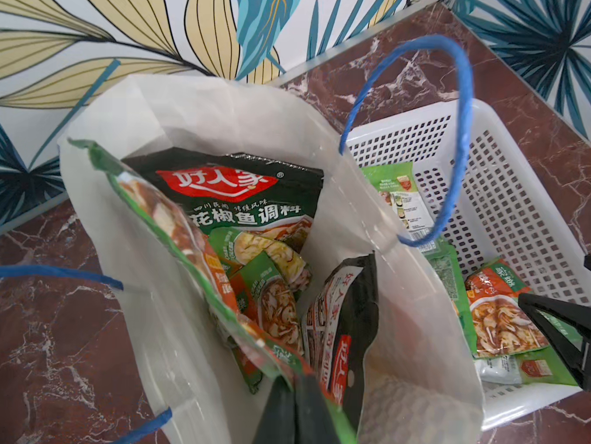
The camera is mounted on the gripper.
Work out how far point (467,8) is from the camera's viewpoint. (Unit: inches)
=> Somewhere near 26.0 in.
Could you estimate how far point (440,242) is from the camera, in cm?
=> Looks like 45.1 cm.
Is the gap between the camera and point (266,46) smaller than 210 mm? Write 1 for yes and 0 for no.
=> 0
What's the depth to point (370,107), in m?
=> The camera is 0.548 m from point (370,107).
